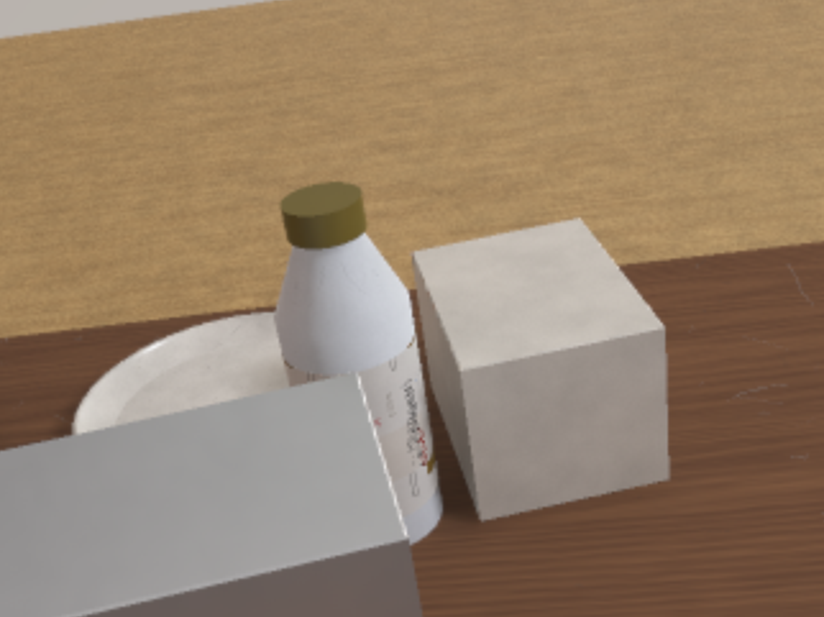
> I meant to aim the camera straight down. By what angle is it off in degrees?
62°
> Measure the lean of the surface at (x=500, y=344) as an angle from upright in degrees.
90°
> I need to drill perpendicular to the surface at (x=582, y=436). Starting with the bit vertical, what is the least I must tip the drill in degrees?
90°
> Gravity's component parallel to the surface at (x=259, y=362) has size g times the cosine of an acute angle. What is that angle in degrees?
90°
